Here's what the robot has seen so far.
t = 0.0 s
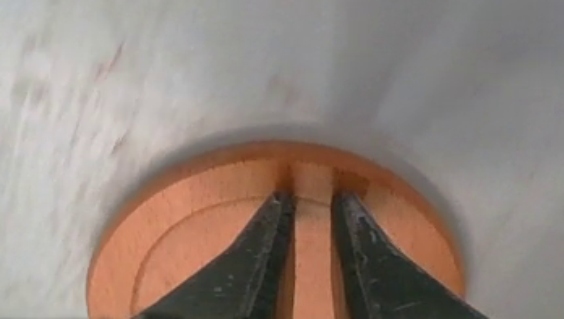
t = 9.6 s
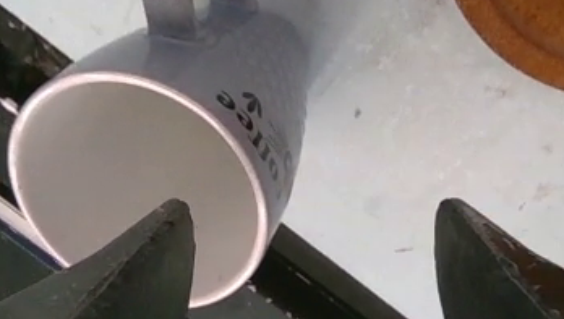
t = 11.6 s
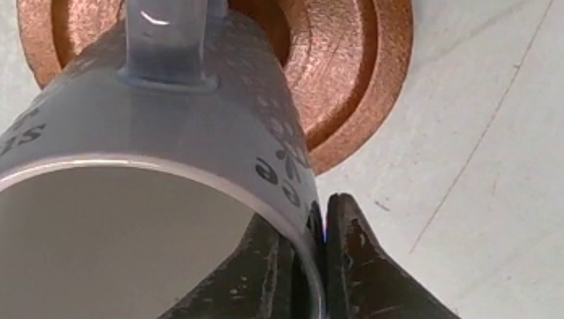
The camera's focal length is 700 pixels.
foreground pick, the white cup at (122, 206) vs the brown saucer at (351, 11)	white cup
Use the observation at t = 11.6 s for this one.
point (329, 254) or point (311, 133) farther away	point (311, 133)
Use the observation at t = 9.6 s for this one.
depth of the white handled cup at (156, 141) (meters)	0.195
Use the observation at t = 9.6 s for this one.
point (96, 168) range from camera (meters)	0.191
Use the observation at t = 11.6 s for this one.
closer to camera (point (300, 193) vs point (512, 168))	point (300, 193)
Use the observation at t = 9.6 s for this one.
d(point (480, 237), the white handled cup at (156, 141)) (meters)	0.107
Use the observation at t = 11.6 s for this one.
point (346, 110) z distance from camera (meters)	0.209
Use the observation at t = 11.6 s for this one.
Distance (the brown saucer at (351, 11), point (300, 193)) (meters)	0.081
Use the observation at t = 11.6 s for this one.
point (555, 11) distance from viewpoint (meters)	0.197
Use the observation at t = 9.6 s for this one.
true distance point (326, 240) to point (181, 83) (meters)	0.136
